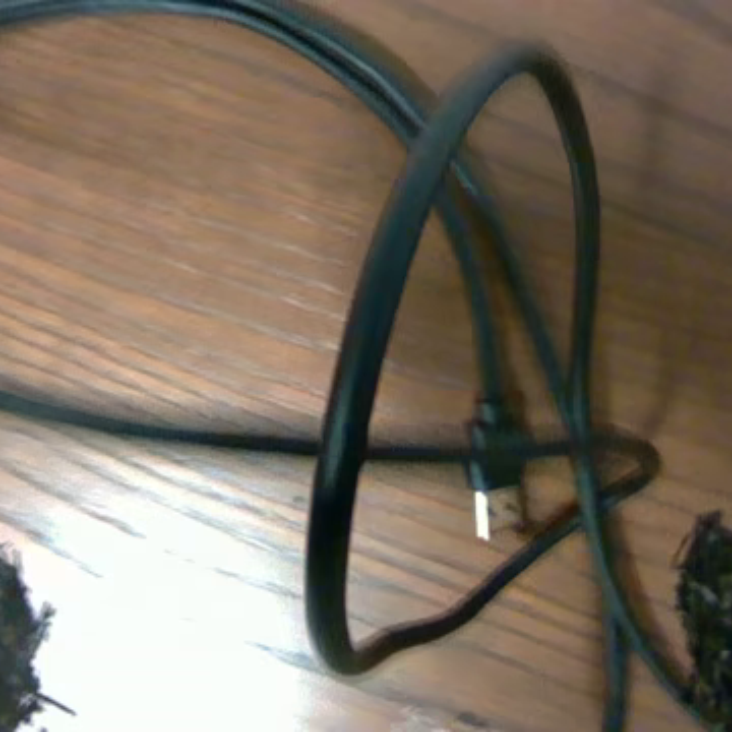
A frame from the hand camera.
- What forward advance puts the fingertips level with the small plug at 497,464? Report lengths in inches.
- Around 3.0 in
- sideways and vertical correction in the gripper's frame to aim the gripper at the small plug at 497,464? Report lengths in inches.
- Right by 1.7 in, down by 1.0 in
